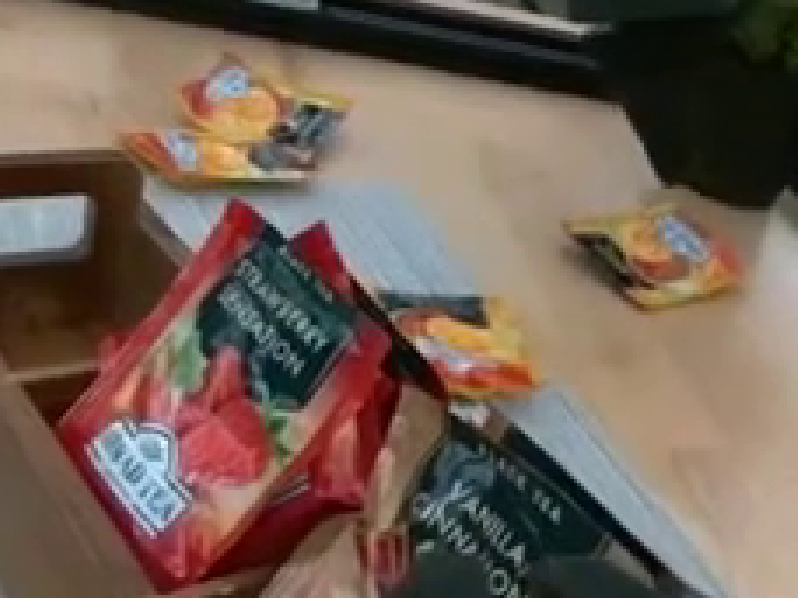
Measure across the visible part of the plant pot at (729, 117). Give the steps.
Physical size ≈ 8.1 cm
Edge pixels: (676, 183), (735, 45)
Size in the image = √((735 − 676)² + (183 − 45)²) = 150 px
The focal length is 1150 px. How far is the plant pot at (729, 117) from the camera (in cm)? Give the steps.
Depth = focal length × physical size ÷ size in the image = 1150 × 8.1 ÷ 150 = 62.1 cm
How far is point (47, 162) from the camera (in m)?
0.324
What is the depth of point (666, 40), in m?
0.426
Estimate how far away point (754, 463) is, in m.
0.407
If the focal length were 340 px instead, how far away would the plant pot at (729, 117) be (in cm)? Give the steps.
Depth = focal length × physical size ÷ size in the image = 340 × 8.1 ÷ 150 = 18.4 cm
